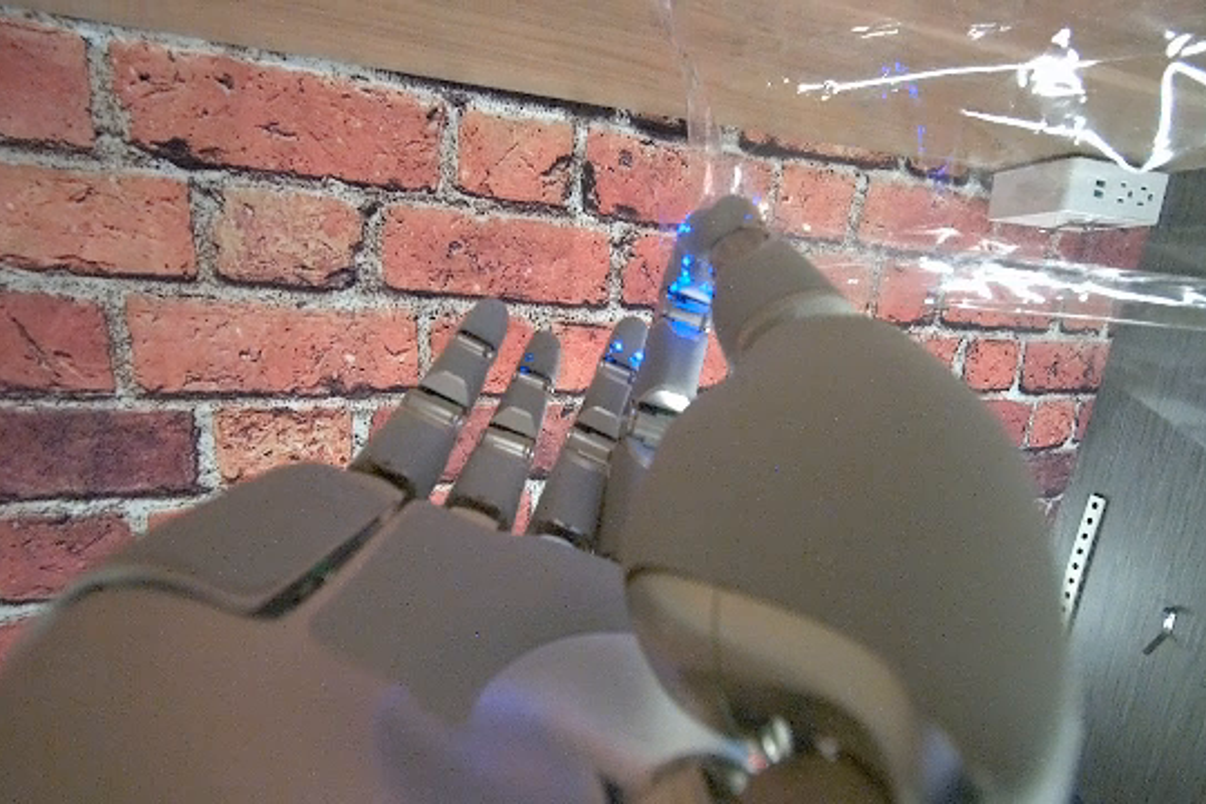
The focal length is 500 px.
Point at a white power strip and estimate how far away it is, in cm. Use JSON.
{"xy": [1075, 190], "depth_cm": 44.8}
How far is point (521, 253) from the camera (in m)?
0.39
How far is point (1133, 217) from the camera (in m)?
0.48
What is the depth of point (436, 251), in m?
0.37
